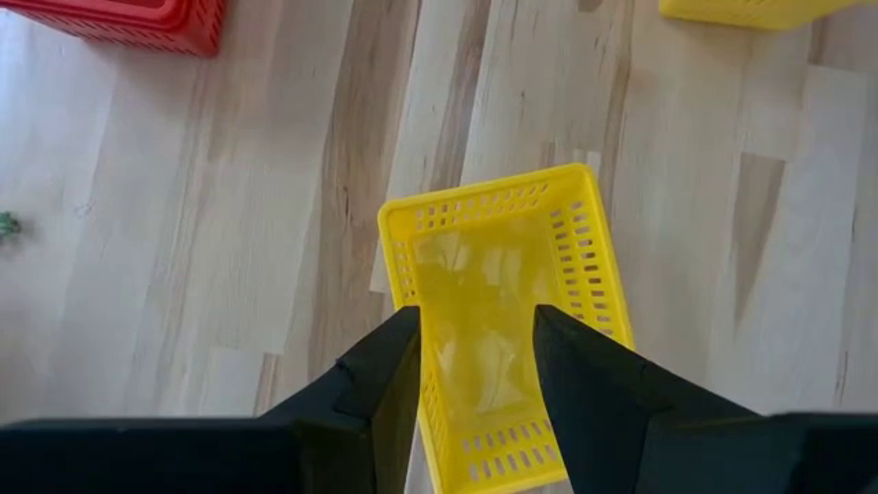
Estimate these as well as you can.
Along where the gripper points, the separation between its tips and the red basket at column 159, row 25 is 14.0 cm.
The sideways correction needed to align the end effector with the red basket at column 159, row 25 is 14.8 cm to the left.
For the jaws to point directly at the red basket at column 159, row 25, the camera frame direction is up.
